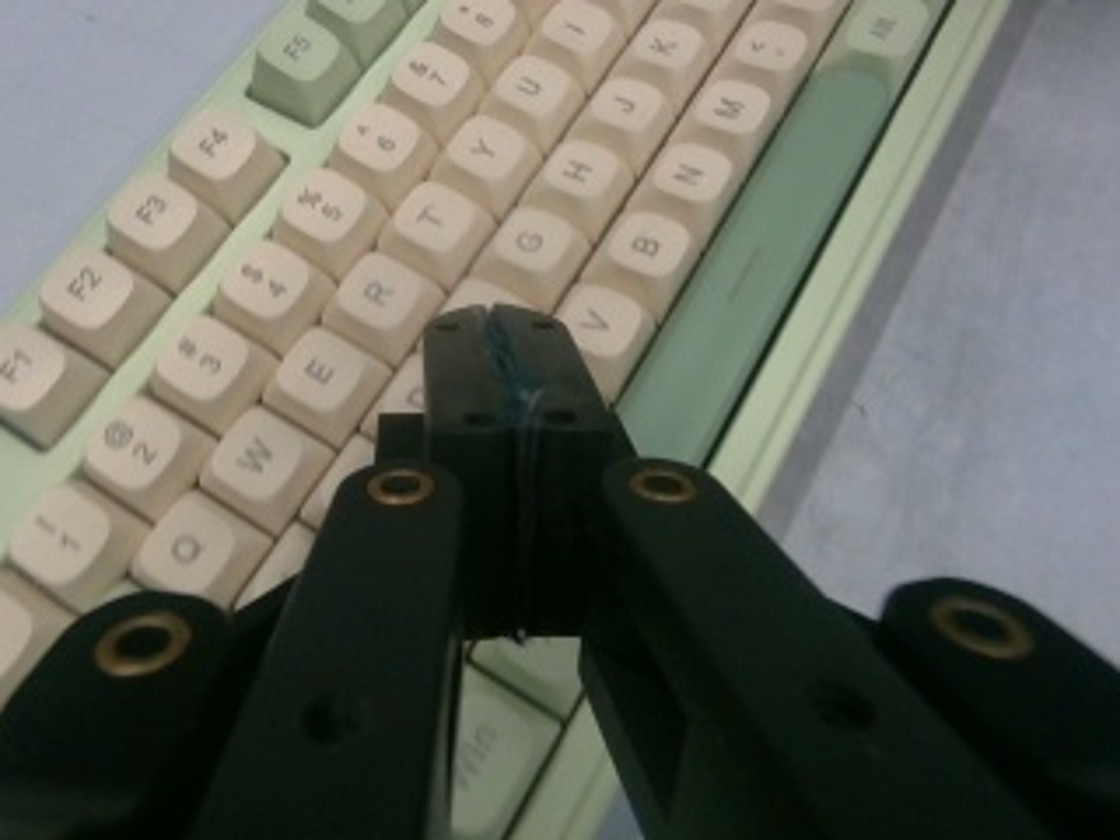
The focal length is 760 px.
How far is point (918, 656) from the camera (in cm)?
6.0
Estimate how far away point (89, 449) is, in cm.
12.9
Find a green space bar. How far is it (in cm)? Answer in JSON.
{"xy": [761, 264], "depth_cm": 13.9}
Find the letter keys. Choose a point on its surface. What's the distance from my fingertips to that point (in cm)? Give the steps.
Where the fingertips would meet: at (482, 387), depth ≈ 10.8 cm
Letter keys: at (383, 295), depth ≈ 14.1 cm
Forward = object depth − fingertip depth = 14.1 − 10.8 = 3.3 cm
Right of the fingertips ≈ -1.7 cm
Down from the fingertips ≈ -1.9 cm
Straight-line distance = √(forward² + right² + down²) = √(3.3² + (-1.7)² + (-1.9)²) = 4.2 cm
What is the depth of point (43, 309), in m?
0.138
